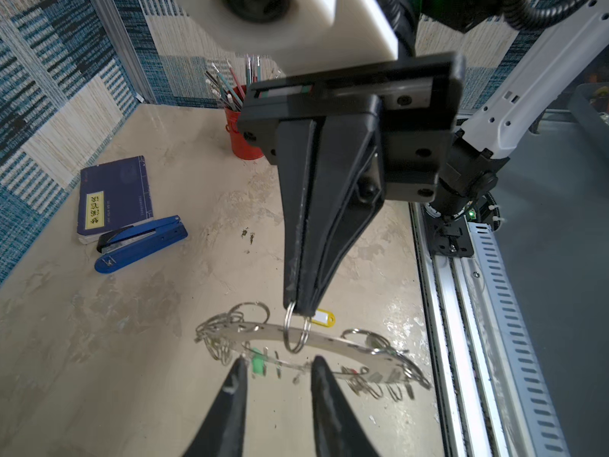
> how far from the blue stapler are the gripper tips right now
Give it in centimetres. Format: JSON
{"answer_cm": 44.5}
